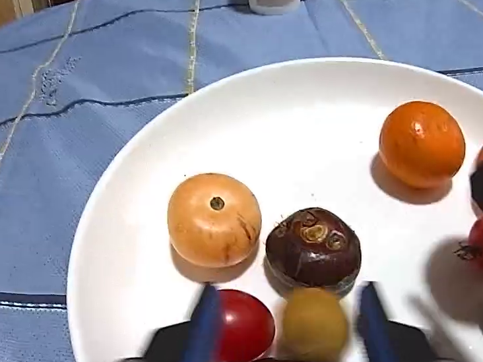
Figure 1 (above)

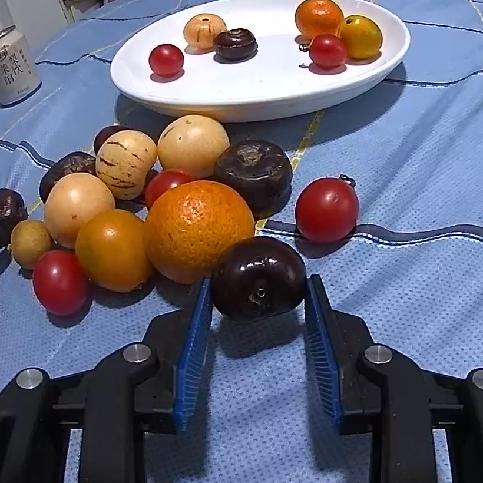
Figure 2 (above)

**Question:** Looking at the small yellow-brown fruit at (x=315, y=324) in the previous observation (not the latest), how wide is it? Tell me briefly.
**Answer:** Just about 0.9 in.

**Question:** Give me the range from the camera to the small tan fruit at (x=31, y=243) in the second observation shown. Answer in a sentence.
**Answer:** The depth is 6.6 in.

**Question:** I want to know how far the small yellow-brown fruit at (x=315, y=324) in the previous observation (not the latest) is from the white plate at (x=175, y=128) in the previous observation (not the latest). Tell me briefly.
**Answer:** Straight line: 5.2 in.

